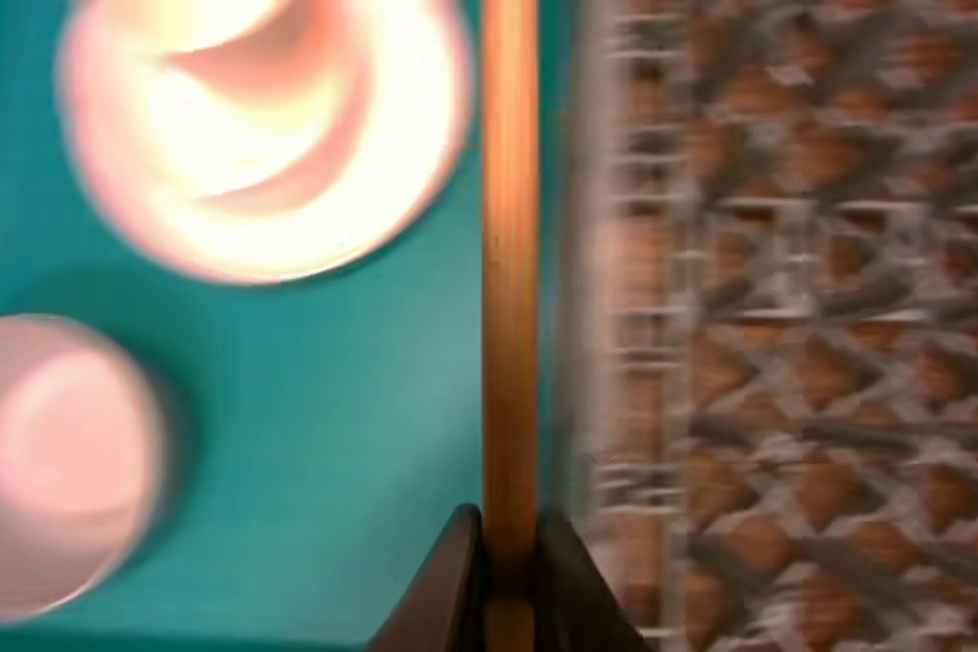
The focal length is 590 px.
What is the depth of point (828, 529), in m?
0.26
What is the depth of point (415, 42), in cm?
28.2
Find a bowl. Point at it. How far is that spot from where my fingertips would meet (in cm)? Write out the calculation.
Where the fingertips would meet: at (506, 539), depth ≈ 9.5 cm
Bowl: at (47, 415), depth ≈ 28.2 cm
Forward = object depth - fingertip depth = 28.2 - 9.5 = 18.7 cm
Right of the fingertips ≈ -22.2 cm
Down from the fingertips ≈ 1.0 cm
Straight-line distance = √(forward² + right² + down²) = √(18.7² + (-22.2)² + 1.0²) = 29.0 cm
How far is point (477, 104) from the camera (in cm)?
28.8
